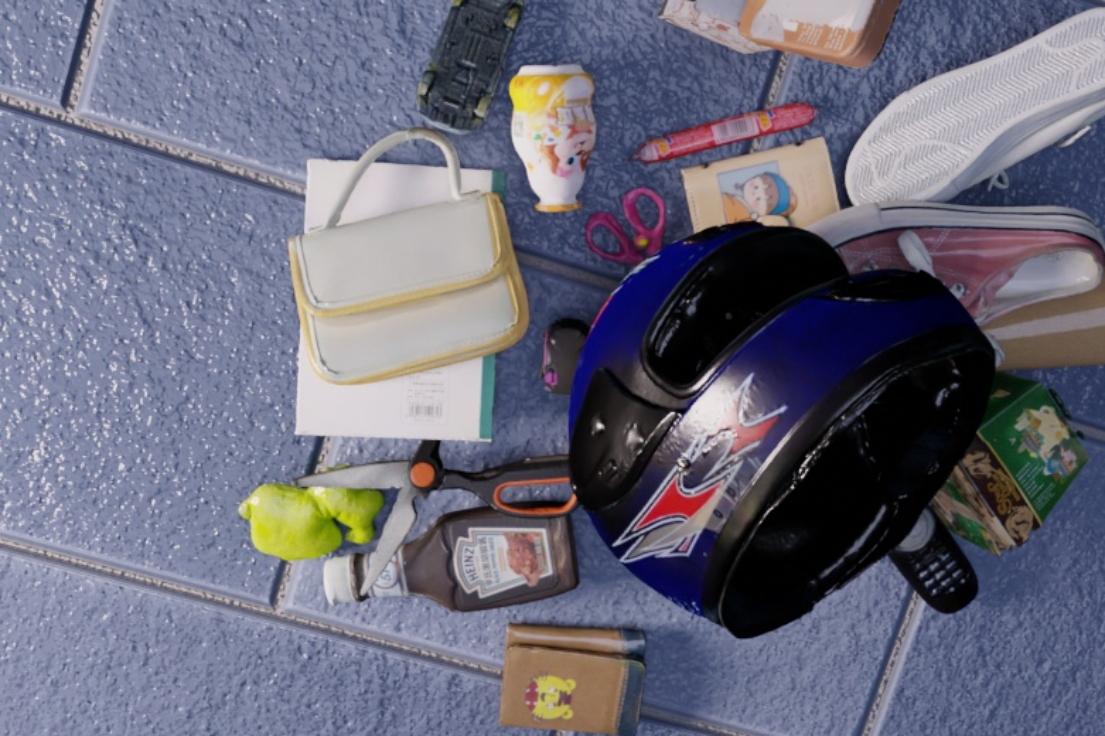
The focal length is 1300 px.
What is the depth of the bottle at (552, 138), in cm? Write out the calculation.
Edges: (550, 65), (556, 212)
Physical size: about 11.0 cm
Apparent size = sqrt((556 - 550)^2 + (212 - 65)^2) = 147 px
Distance = focal length * physical size / apparent size = 1300 * 11.0 / 147 = 97.3 cm
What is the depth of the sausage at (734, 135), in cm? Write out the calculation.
Edges: (632, 155), (815, 109)
Physical size: about 14.6 cm
Apparent size = sqrt((815 - 632)^2 + (155 - 109)^2) = 189 px
Distance = focal length * physical size / apparent size = 1300 * 14.6 / 189 = 100.4 cm
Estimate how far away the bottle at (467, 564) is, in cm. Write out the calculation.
Edges: (323, 583), (575, 544)
Physical size: about 20.0 cm
Apparent size = sqrt((575 - 323)^2 + (583 - 544)^2) = 255 px
Distance = focal length * physical size / apparent size = 1300 * 20.0 / 255 = 102.0 cm
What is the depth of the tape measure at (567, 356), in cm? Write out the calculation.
Edges: (574, 317), (551, 392)
Physical size: about 6.0 cm
Apparent size = sqrt((574 - 551)^2 + (392 - 317)^2) = 78 px
Distance = focal length * physical size / apparent size = 1300 * 6.0 / 78 = 100.0 cm
